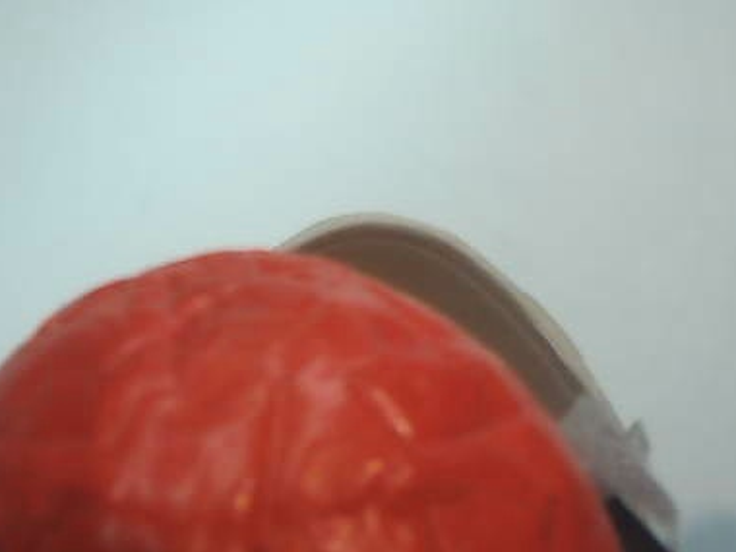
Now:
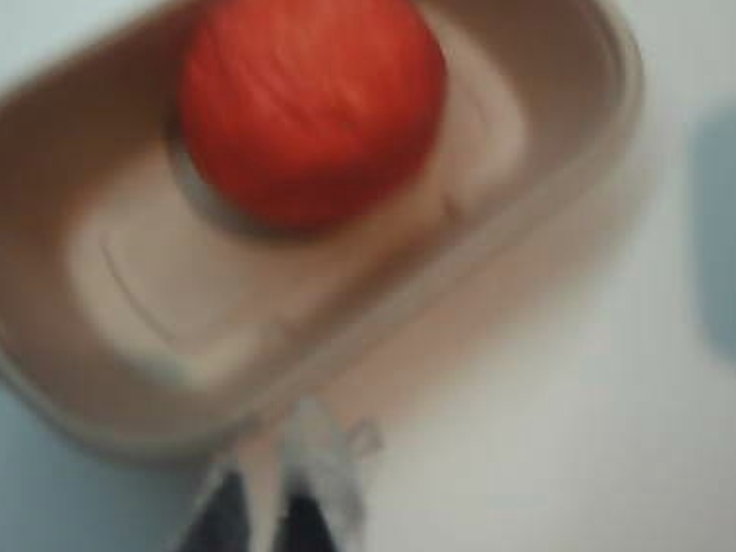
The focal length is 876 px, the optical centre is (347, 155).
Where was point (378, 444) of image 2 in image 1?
out of view
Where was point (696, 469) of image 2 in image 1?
out of view
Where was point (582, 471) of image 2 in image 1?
out of view
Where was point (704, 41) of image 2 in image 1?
[668, 417]
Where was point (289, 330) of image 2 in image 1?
out of view
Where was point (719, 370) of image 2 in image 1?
out of view
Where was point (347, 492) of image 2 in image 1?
out of view
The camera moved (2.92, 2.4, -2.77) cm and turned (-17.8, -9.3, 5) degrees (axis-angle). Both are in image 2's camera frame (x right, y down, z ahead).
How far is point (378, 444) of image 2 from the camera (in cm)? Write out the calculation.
Same point in image 1: out of view, so can't triangulate
Estimated depth ≈ 24.9 cm
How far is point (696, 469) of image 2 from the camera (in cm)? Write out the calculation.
Same point in image 1: out of view, so can't triangulate
Estimated depth ≈ 25.1 cm
